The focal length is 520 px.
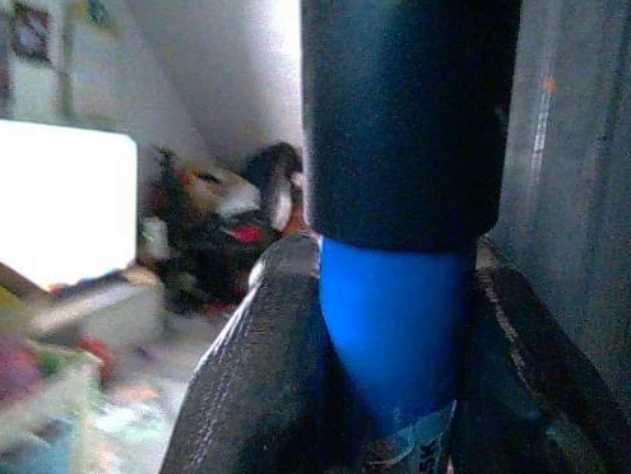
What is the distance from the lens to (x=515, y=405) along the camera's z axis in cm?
5.9

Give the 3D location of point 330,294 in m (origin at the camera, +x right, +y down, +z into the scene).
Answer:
(0.002, 0.007, 0.066)

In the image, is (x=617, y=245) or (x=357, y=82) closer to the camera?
(x=357, y=82)

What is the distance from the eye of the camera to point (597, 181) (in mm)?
471

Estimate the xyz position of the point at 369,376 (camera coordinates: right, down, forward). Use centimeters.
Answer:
(0.7, 1.8, 6.6)

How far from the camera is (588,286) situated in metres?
0.480

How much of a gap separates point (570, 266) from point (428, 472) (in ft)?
1.565

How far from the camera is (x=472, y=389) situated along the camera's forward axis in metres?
0.066

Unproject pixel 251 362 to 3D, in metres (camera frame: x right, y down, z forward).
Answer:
(-0.007, 0.015, 0.062)

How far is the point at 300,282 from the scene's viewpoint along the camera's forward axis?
7.3 cm

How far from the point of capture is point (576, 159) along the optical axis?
48.5 cm

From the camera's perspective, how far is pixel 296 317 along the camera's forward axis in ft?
0.223

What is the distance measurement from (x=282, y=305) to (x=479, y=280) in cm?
2.8

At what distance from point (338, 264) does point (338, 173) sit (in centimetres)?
1.1

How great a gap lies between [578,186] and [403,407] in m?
0.485

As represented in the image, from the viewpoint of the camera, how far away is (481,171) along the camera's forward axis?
59mm

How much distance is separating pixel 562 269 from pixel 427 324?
490 millimetres

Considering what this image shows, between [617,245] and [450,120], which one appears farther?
[617,245]

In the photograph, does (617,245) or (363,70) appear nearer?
(363,70)

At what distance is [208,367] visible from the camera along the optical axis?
2.52 inches
